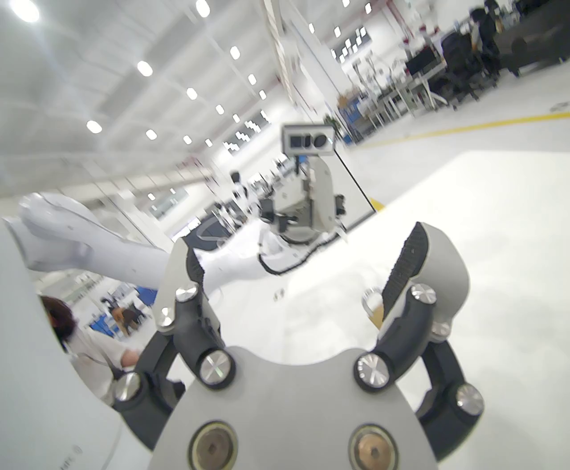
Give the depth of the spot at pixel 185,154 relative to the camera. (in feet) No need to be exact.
19 feet.

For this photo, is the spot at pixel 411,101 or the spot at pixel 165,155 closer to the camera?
The spot at pixel 411,101.

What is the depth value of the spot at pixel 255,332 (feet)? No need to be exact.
7 feet.

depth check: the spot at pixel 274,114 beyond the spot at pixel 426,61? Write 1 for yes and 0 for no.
1

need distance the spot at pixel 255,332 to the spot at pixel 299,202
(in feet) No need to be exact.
7 feet.

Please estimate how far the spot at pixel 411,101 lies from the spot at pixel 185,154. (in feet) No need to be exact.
18 feet.

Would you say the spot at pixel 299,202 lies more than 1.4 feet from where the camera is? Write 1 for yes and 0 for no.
0

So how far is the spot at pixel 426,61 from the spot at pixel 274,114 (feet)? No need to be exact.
12 feet.

